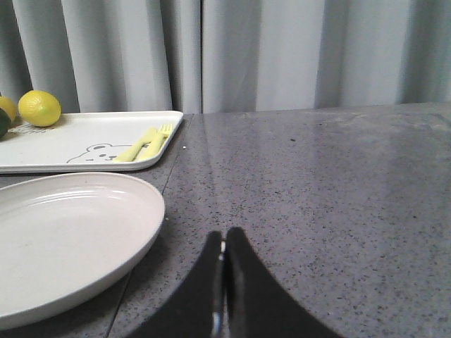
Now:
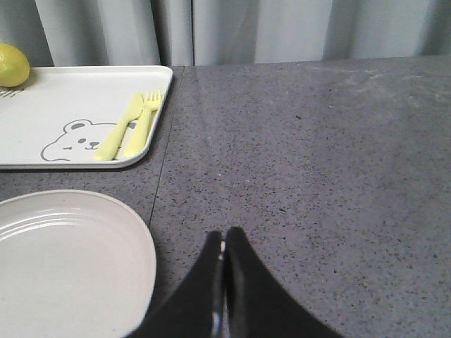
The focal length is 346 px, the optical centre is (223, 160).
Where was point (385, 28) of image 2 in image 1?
[366, 82]
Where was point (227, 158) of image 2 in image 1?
[229, 163]
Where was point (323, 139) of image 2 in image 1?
[315, 151]
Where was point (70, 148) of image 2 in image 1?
[92, 159]
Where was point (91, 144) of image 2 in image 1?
[110, 157]
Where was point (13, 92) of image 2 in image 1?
[44, 130]
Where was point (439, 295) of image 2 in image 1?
[419, 237]
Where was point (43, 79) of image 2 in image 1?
[70, 121]
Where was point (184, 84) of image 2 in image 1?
[193, 123]
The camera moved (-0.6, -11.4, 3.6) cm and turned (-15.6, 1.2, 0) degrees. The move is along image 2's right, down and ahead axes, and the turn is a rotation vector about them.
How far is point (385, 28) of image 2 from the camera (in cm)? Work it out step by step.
In image 1: (366, 82)
Lens distortion: small
Without the rotation = (366, 82) rotated by (15.6, -1.2, 0) degrees = (372, -25)
Parallax in y = -25 − 28 = -53 px
Pixels from centre = -25 − 160 = -185 px
Depth = (focal length × move down − pixels from centre × move ahead) / parallax = (346 × (-11.4) − (-185) × 3.6) / (-53) = (-3944.4 − (-666)) / (-53) = -3278.4 / (-53) = 61.9 cm
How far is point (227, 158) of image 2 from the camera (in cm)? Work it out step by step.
In image 1: (229, 163)
Lens distortion: small
Without the rotation = (229, 163) rotated by (15.6, -1.2, 0) degrees = (222, 67)
Parallax in y = 67 − 158 = -91 px
Pixels from centre = 67 − 160 = -93 px
Depth = (focal length × move down − pixels from centre × move ahead) / parallax = (346 × (-11.4) − (-93) × 3.6) / (-91) = (-3944.4 − (-334.8)) / (-91) = -3609.6 / (-91) = 39.7 cm
